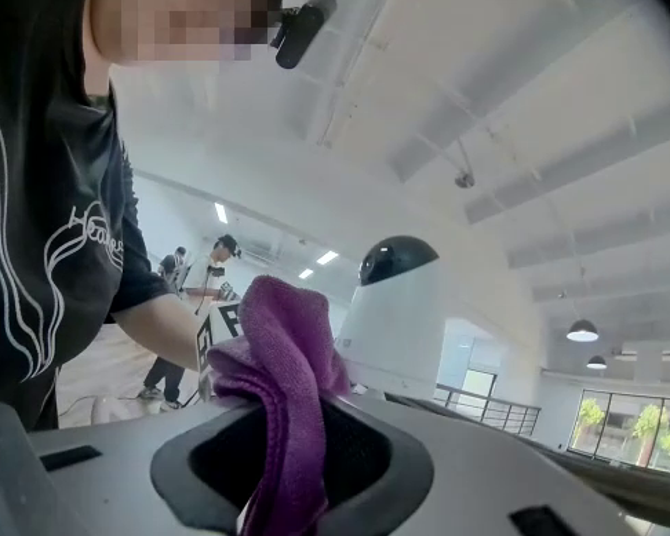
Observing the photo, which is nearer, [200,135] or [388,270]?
[388,270]

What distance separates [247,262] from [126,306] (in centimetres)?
670.4

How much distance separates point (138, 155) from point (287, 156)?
2.133m

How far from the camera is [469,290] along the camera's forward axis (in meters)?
3.653

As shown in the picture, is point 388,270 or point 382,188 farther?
point 382,188

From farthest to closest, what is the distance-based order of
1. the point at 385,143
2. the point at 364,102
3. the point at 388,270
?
1. the point at 385,143
2. the point at 364,102
3. the point at 388,270

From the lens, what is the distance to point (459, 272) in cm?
358.3

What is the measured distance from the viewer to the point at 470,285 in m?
3.673

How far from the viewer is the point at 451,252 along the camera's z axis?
3533 mm

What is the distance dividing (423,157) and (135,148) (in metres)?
3.989

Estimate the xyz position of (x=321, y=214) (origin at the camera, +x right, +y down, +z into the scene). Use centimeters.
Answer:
(-16.4, -72.1, 277.8)

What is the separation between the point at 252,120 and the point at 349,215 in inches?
76.14

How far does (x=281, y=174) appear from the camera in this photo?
2.631 meters

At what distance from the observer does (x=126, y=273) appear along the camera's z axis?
232 millimetres

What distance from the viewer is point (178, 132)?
218.2cm

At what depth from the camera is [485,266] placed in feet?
12.636

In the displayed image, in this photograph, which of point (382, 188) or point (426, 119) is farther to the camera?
point (382, 188)

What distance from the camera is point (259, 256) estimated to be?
21.102 ft

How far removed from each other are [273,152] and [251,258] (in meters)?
4.503

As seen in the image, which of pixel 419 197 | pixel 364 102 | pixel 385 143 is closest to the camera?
pixel 364 102

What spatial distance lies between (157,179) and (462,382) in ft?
24.430

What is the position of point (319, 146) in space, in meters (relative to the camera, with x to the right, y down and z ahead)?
(-0.180, -1.756, 2.839)

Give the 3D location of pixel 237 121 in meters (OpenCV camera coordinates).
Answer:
(-1.284, -2.134, 2.481)
